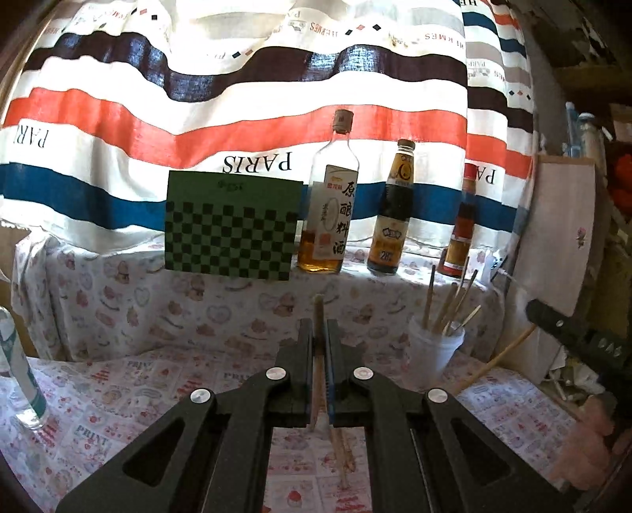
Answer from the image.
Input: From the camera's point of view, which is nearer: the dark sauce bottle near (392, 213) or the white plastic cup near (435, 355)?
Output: The white plastic cup
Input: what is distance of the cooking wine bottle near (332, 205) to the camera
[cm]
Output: 33.9 cm
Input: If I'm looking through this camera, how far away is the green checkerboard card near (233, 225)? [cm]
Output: 28.4 cm
